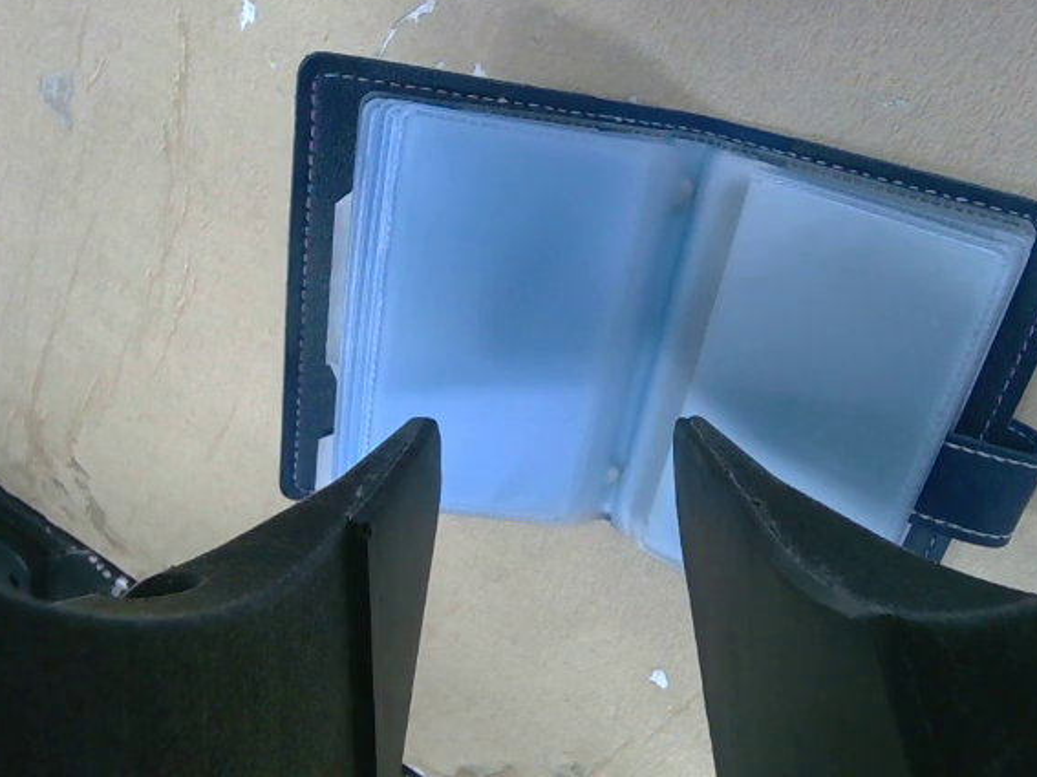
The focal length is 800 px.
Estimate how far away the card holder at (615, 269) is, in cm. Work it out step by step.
True size ≈ 14.8 cm
Opposite edges: (291, 270), (1018, 393)
Size in the image = √((1018 - 291)² + (393 - 270)²) = 737 px
Distance from the camera = focal length × true size / size in the image = 800 × 14.8 / 737 = 16.1 cm
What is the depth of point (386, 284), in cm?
16.2
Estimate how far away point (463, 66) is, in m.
0.187
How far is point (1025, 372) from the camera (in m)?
0.153
